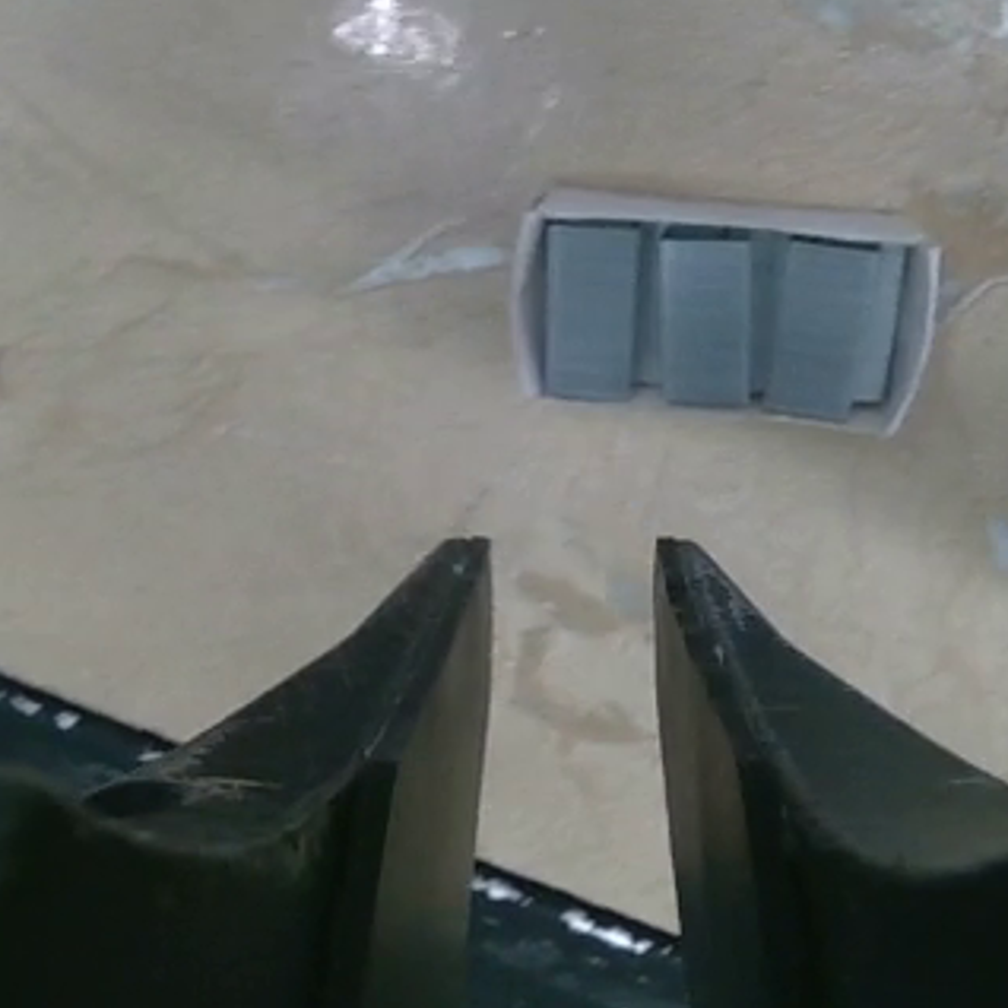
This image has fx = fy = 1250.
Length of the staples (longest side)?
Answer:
25 mm
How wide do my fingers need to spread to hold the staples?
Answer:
13 mm
